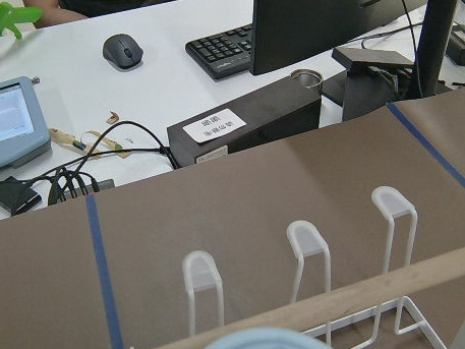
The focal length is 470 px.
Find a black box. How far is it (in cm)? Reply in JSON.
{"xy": [281, 110], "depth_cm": 69.8}
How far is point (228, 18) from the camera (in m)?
1.068
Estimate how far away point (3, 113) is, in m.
0.792
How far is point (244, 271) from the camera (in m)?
0.453
